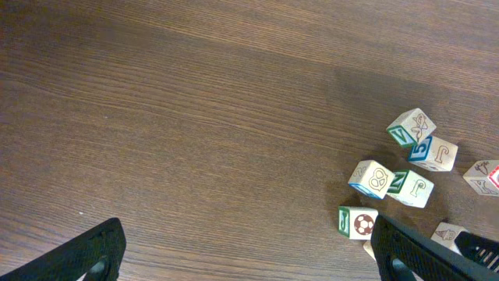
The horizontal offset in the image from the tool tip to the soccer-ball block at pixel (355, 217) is 109 mm to the right.
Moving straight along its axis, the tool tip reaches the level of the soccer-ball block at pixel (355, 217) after 128 mm.
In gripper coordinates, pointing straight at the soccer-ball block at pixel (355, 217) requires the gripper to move down.
